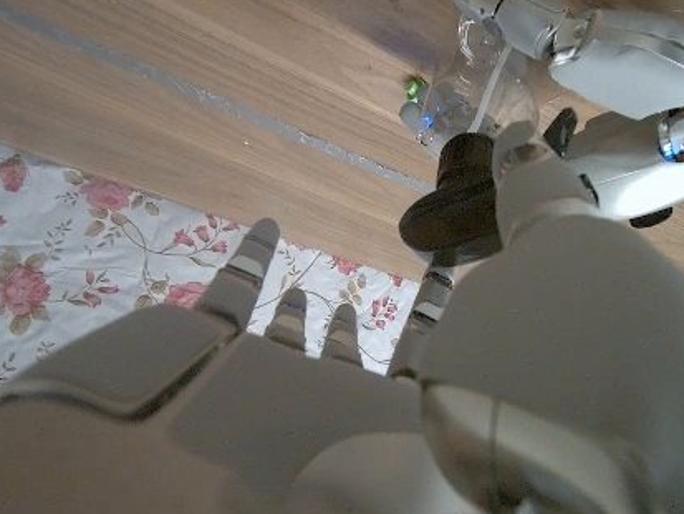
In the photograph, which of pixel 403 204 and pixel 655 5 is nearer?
pixel 655 5

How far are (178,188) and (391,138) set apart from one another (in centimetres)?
33.6

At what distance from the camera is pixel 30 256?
536 millimetres

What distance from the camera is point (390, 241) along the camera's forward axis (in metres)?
0.571

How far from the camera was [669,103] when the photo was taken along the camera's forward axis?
156 millimetres

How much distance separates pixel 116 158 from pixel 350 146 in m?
0.320

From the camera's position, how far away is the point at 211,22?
30.4 centimetres

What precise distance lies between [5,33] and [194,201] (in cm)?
24.9

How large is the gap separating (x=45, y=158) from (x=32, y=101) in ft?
0.433

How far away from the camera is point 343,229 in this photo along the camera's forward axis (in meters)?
0.565

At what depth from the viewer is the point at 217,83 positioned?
35.8 centimetres

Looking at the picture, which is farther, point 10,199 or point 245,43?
point 10,199

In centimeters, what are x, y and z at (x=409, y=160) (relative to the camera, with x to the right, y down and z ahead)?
(7.5, -9.5, 39.2)

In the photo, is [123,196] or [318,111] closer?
[318,111]

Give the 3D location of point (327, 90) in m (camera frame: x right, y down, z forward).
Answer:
(-0.011, -0.135, 0.336)

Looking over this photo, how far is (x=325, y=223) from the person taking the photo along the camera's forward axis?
0.558 m

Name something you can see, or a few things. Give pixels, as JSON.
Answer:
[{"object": "black pump cap", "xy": [456, 196]}]

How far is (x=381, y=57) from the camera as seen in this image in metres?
0.293
